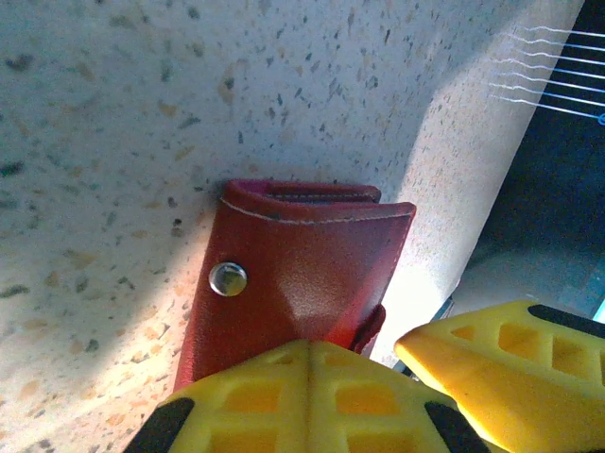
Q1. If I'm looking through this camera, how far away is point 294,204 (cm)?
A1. 6.8 centimeters.

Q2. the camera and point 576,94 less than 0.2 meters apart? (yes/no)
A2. No.

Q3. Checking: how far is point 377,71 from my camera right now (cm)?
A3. 10.0 centimeters.

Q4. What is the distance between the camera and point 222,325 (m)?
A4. 0.070 meters.

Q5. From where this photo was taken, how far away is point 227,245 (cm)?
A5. 6.6 centimeters.

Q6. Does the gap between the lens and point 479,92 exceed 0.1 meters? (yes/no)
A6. Yes.

